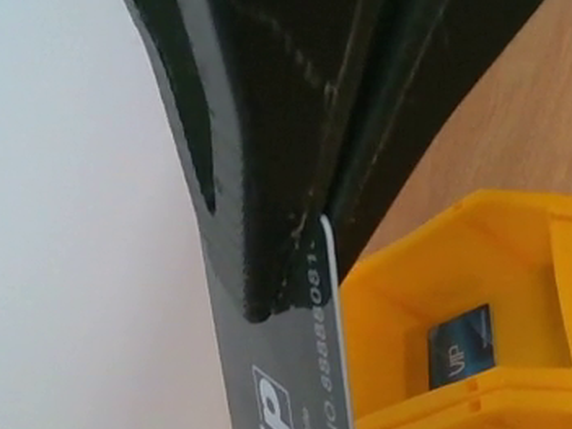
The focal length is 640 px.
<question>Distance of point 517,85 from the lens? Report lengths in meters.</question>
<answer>Around 0.495 meters.</answer>
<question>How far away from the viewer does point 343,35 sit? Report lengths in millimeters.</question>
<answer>54 millimeters, roughly.</answer>
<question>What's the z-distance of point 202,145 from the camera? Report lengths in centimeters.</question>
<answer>It's roughly 7.9 centimeters from the lens.</answer>
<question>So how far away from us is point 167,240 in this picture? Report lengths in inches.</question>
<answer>Roughly 19.2 inches.</answer>
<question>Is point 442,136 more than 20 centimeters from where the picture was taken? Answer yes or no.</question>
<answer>Yes.</answer>
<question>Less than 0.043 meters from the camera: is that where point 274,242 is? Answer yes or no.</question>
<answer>No.</answer>
